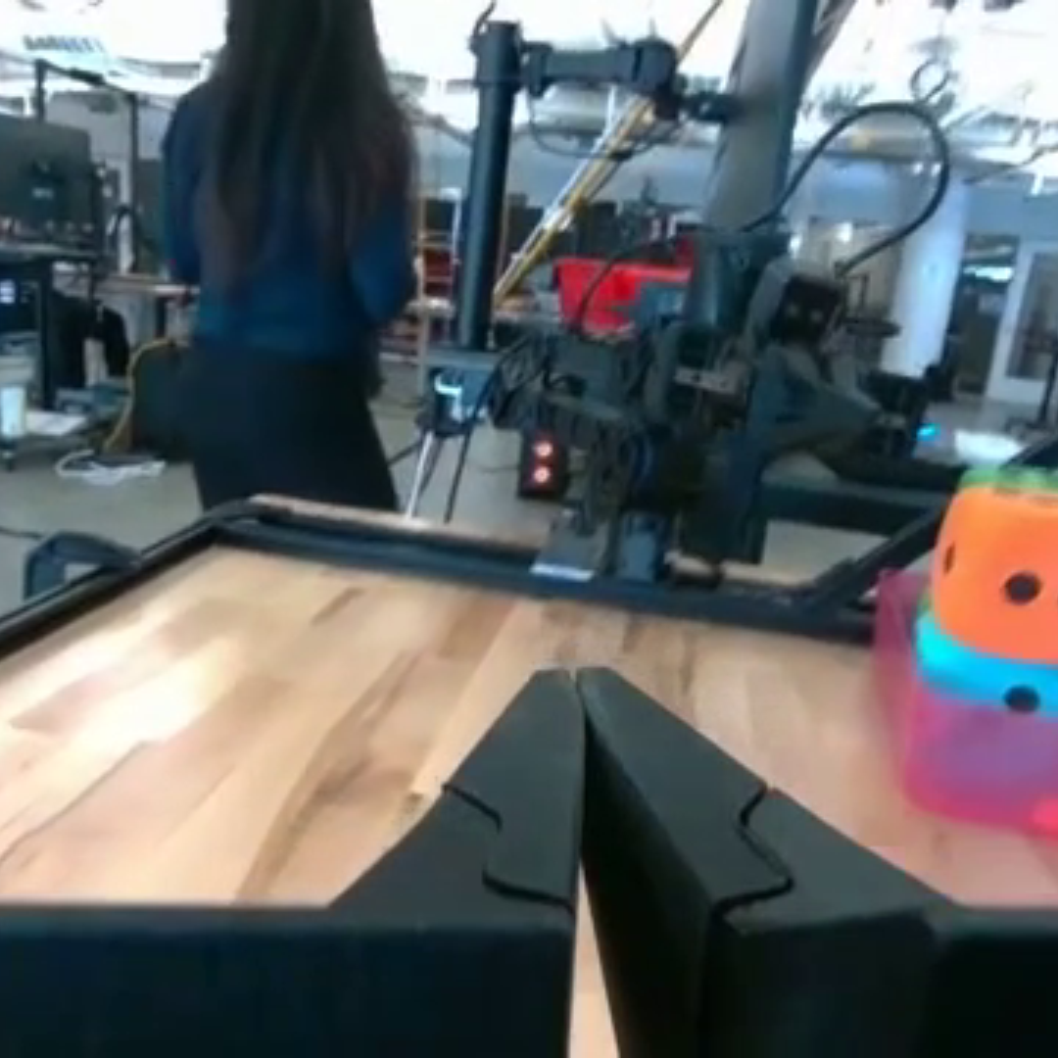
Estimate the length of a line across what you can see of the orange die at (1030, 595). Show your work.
Real span ≈ 8.9 cm
Edge pixels: (1022, 661), (1045, 492)
Span in the image = √((1045 - 1022)² + (661 - 492)²) = 171 px
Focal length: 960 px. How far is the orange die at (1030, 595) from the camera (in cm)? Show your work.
Distance = focal length · real span / span in the image = 960 · 8.9 / 171 = 50.0 cm
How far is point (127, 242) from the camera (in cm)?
551.2
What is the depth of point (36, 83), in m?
5.207
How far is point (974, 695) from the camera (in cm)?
52.3
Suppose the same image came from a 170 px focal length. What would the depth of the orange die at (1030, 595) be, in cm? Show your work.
Distance = focal length · real span / span in the image = 170 · 8.9 / 171 = 8.8 cm
